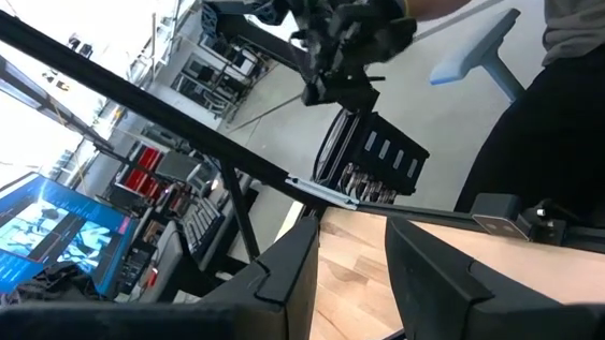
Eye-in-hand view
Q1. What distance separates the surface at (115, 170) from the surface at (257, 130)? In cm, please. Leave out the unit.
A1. 196

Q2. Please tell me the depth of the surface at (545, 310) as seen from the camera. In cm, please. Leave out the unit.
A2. 4

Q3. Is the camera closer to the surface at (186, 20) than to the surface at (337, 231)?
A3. No

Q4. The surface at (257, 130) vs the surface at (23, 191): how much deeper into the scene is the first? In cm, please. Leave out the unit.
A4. 411

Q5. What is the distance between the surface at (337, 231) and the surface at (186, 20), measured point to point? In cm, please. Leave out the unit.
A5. 513

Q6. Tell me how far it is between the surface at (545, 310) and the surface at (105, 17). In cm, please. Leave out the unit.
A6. 542

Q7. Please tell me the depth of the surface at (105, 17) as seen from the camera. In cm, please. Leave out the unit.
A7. 446

